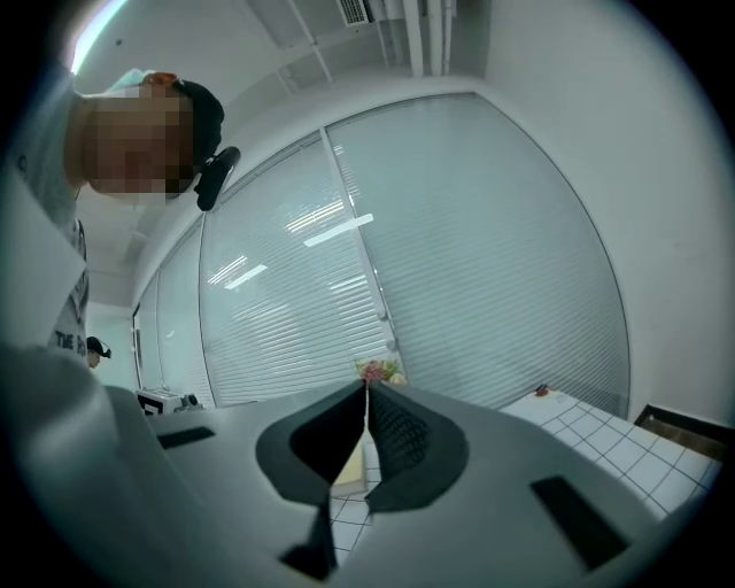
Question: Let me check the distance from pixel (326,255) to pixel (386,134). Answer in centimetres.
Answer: I'd say 73.0 cm.

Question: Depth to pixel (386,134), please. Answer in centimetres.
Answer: Roughly 71.6 cm from the viewpoint.

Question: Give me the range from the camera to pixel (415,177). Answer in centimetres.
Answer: Somewhere near 64.2 cm.

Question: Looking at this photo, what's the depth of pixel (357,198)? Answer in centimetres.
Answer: 68.8 cm or so.

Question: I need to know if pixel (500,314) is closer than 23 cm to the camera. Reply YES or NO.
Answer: NO

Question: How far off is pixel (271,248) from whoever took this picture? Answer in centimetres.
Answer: 75.0 cm.

